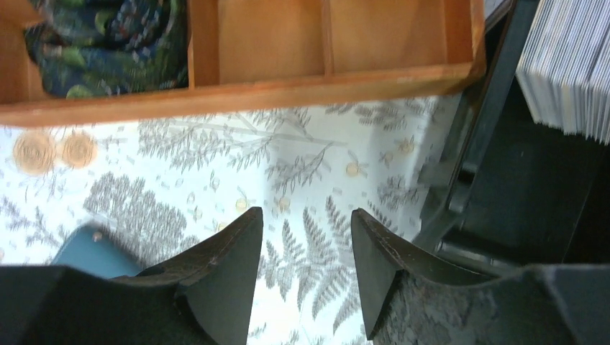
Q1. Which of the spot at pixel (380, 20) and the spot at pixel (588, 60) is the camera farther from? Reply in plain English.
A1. From the camera's viewpoint, the farther of the spot at pixel (380, 20) and the spot at pixel (588, 60) is the spot at pixel (380, 20).

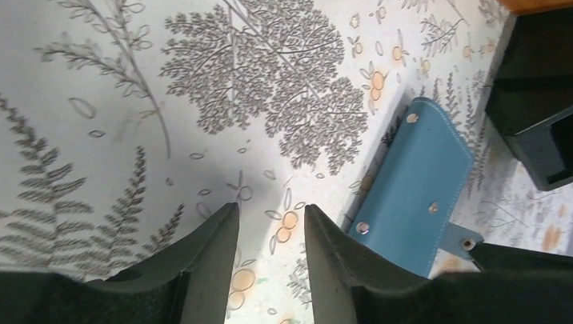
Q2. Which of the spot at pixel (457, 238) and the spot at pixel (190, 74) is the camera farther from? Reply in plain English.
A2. From the camera's viewpoint, the farther of the spot at pixel (457, 238) and the spot at pixel (190, 74) is the spot at pixel (457, 238).

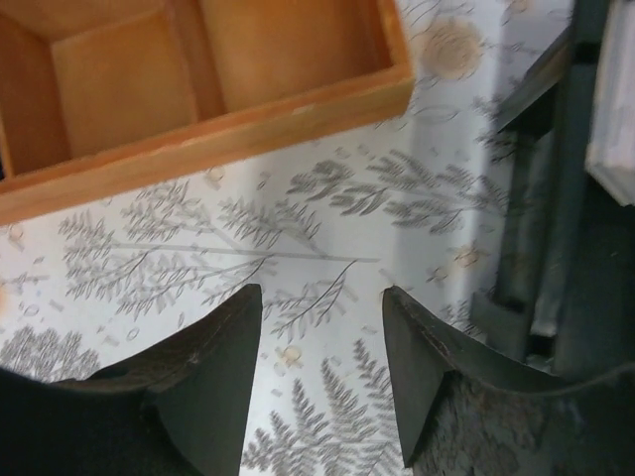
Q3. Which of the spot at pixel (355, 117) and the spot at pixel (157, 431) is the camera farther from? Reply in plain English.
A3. From the camera's viewpoint, the farther of the spot at pixel (355, 117) and the spot at pixel (157, 431) is the spot at pixel (355, 117).

